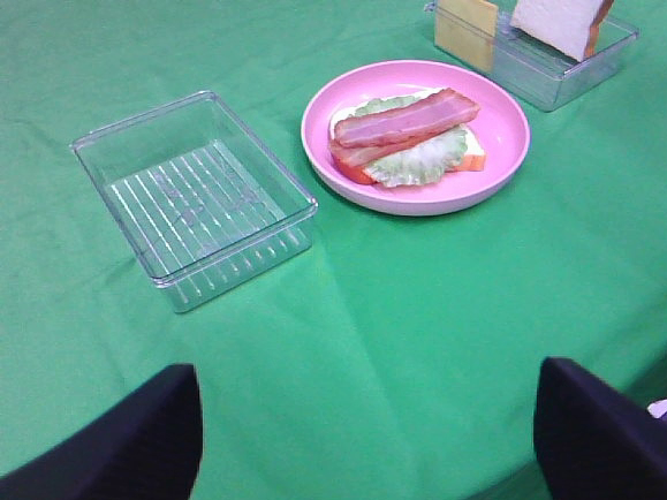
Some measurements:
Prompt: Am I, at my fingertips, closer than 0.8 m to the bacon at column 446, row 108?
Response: yep

